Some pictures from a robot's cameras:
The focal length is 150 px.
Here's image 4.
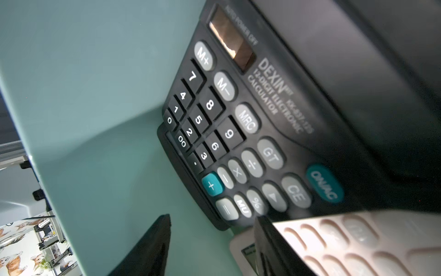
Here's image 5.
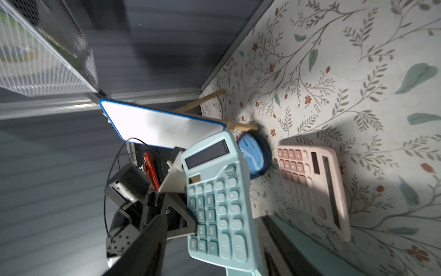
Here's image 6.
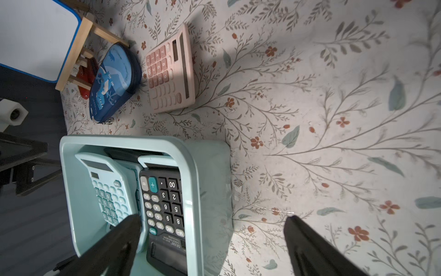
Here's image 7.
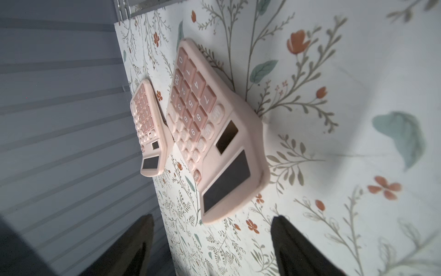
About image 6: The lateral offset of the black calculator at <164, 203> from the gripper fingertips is 3.0 inches left.
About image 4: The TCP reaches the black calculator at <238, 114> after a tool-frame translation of 0.5 inches right, 2.4 inches up and 0.6 inches forward.
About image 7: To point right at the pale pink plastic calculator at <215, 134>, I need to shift 0.0 inches right and 1.1 inches up.
